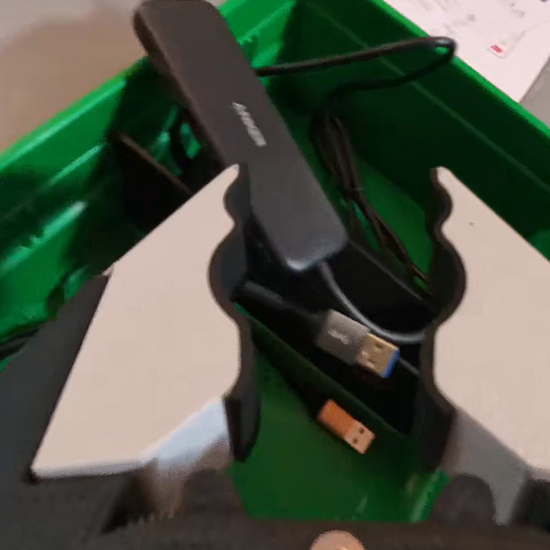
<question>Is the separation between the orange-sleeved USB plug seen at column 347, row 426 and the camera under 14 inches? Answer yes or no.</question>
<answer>yes</answer>
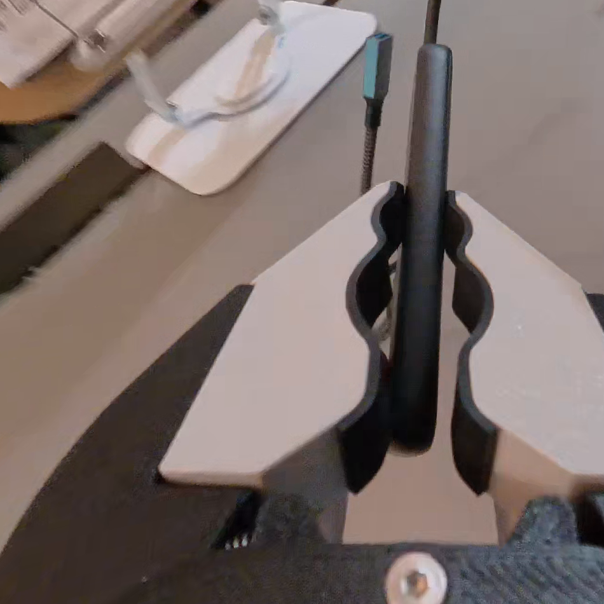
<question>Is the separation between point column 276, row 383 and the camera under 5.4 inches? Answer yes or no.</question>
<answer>yes</answer>
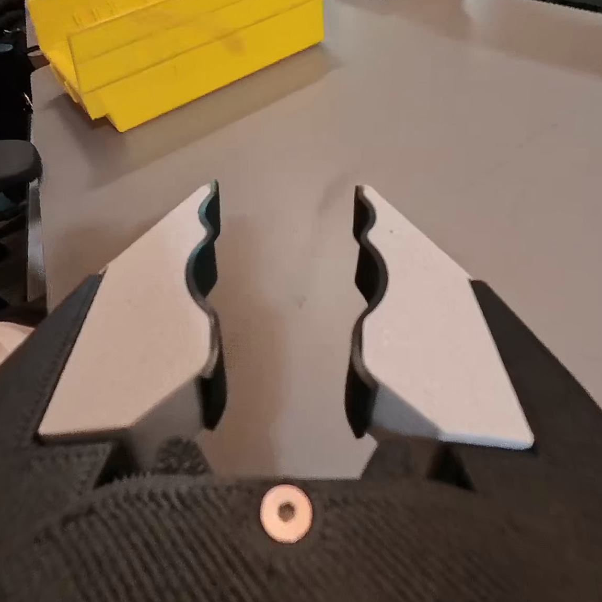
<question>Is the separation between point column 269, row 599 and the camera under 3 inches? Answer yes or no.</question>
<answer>yes</answer>
